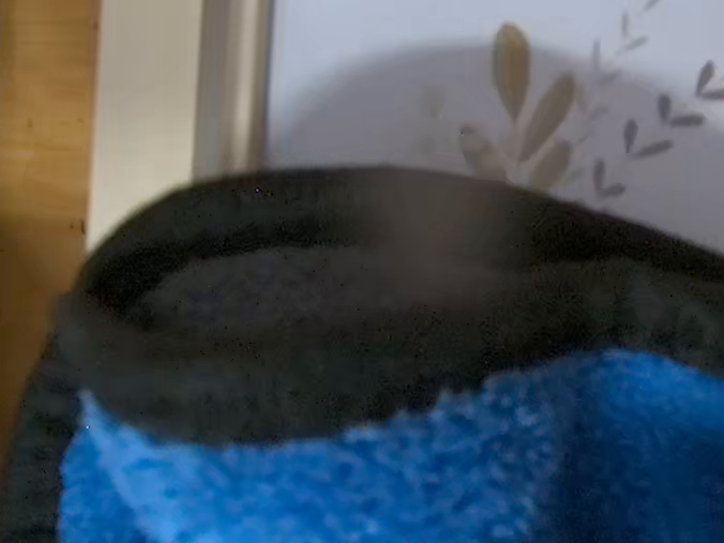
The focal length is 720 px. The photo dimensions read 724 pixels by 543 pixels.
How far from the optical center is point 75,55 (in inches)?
6.10

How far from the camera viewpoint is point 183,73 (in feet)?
0.468

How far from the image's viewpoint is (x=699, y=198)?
10.6 centimetres

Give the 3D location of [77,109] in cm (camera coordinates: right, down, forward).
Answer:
(-5.5, -2.8, 15.3)

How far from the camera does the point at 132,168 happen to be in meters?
0.144

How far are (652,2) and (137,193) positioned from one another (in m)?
0.094

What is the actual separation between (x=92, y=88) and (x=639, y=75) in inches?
4.06

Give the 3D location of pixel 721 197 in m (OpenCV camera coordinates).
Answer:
(0.053, -0.010, 0.105)

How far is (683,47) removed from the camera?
0.109 meters

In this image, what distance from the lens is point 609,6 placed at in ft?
0.376

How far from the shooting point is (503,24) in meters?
0.121

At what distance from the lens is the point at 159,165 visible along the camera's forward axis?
0.466 ft

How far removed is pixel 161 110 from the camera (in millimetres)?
144

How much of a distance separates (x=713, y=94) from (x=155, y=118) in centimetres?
9.7

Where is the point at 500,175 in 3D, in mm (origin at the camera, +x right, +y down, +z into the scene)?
(23, -14, 117)
